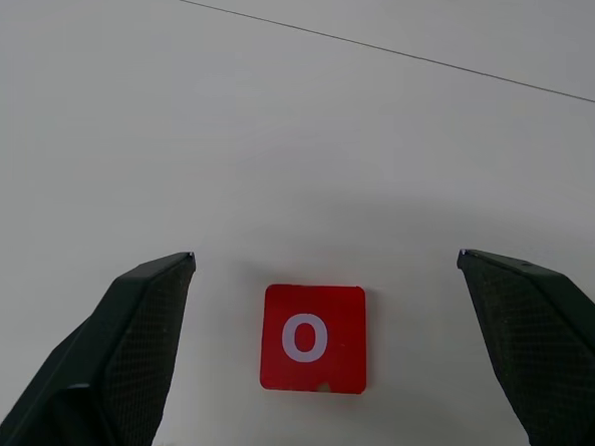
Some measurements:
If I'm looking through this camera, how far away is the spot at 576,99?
6.5 inches from the camera.
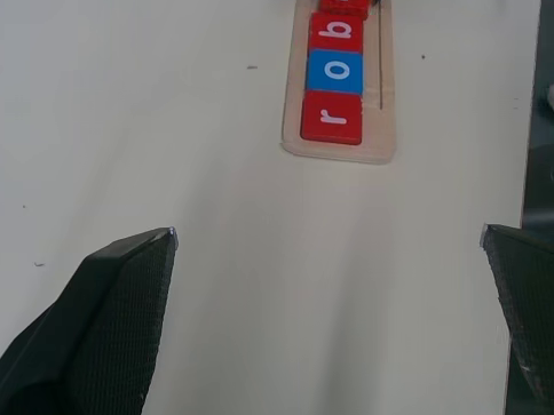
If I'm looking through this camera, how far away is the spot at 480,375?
7.5 inches from the camera.
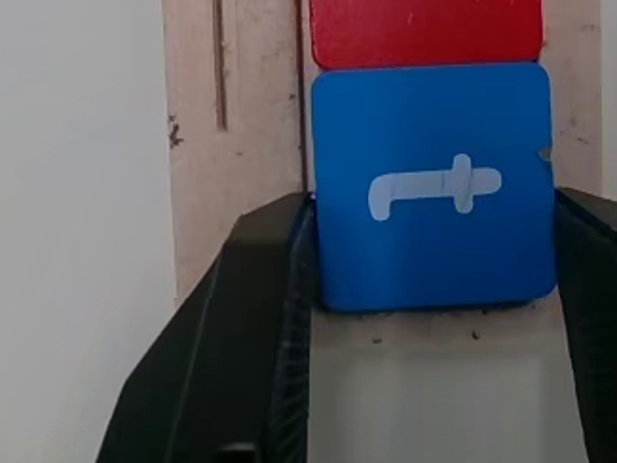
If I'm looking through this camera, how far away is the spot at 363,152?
3.5 inches from the camera.
